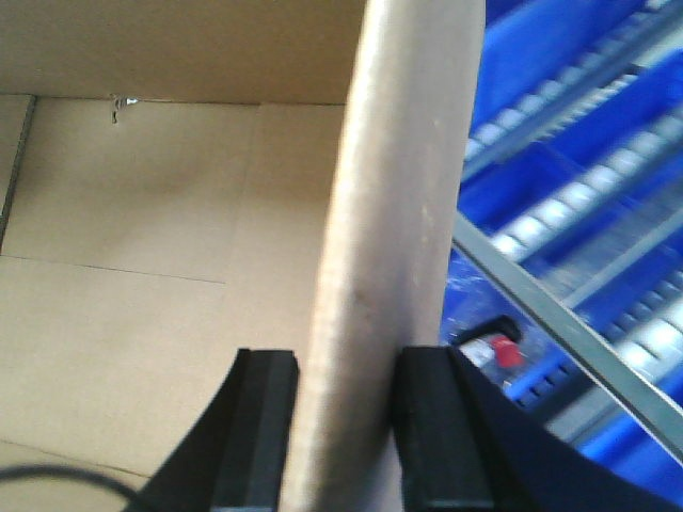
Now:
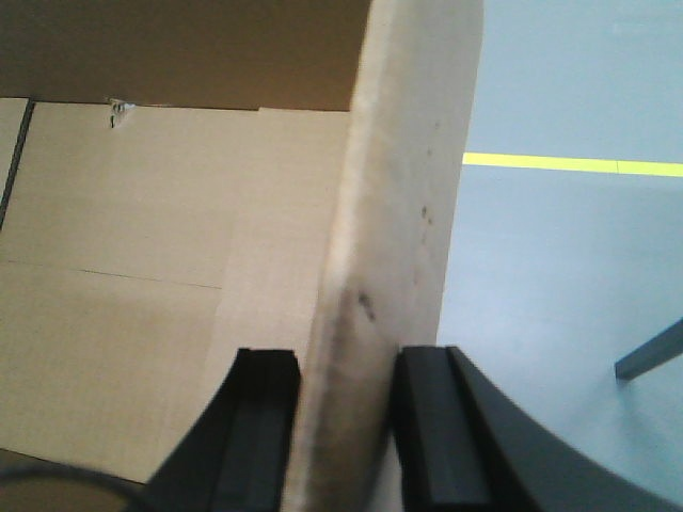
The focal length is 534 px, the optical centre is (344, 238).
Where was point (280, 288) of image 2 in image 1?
[282, 290]
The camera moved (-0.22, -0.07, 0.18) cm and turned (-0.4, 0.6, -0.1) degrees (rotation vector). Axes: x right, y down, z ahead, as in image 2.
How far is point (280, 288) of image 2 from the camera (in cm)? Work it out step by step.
Match in image 1: (282, 290)
Lens distortion: small
Corrected for the turn = (282, 290) rotated by (0.4, -0.6, 0.1) degrees = (276, 286)
Shift in x = 276 − 280 = -4 px, too small to triangulate
Depth ≈ 32.8 cm
